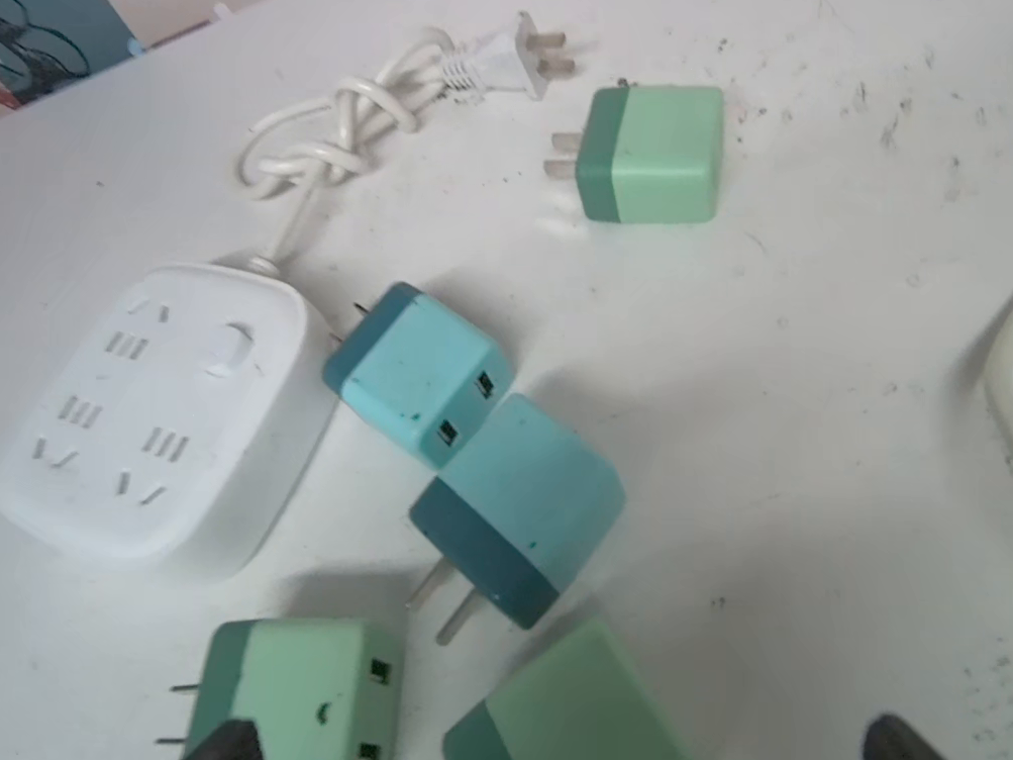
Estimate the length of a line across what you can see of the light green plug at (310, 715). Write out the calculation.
Physical size ≈ 5.0 cm
Edge pixels: (194, 706), (396, 723)
Size in the image = √((396 − 194)² + (723 − 706)²) = 203 px
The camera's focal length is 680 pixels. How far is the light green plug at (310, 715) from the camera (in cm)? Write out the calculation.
Distance from the camera = focal length × physical size / size in the image = 680 × 5.0 / 203 = 16.7 cm
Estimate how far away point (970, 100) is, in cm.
23.4
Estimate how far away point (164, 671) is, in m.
0.21
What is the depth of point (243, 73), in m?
0.36
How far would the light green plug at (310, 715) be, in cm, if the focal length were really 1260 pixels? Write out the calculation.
Distance from the camera = focal length × physical size / size in the image = 1260 × 5.0 / 203 = 31.0 cm
